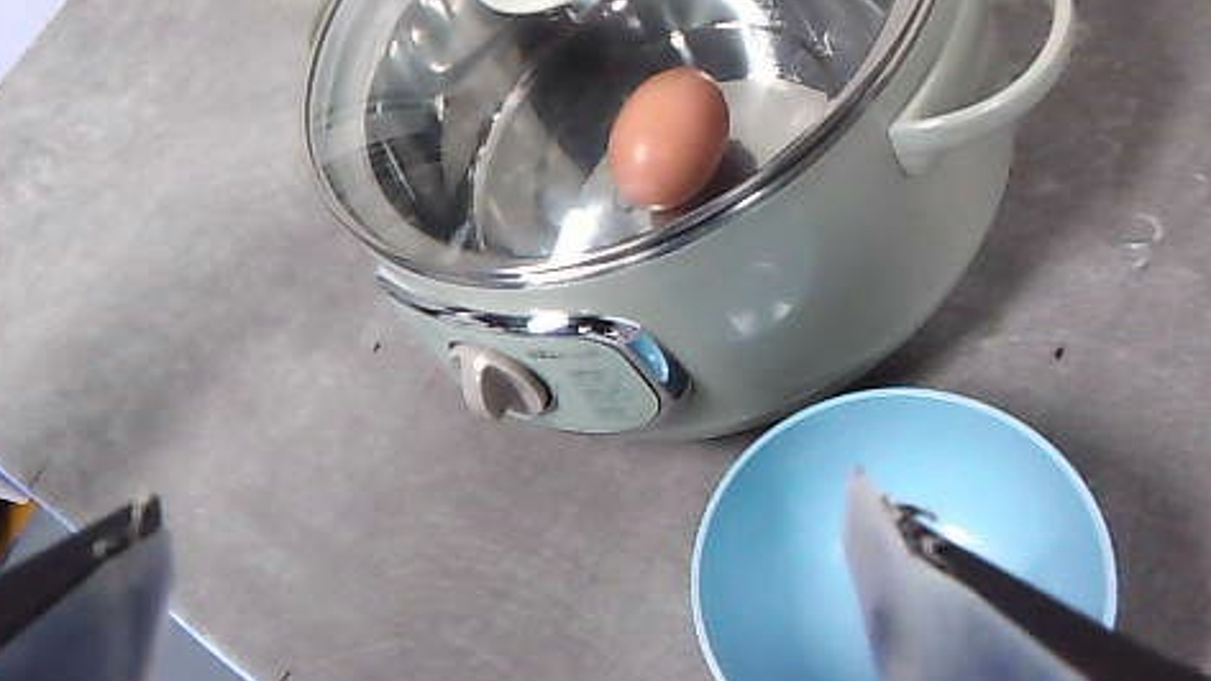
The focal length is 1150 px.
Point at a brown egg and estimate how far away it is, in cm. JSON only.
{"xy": [669, 136], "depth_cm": 41.7}
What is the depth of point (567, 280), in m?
0.341
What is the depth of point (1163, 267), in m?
0.396
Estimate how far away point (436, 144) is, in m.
0.455
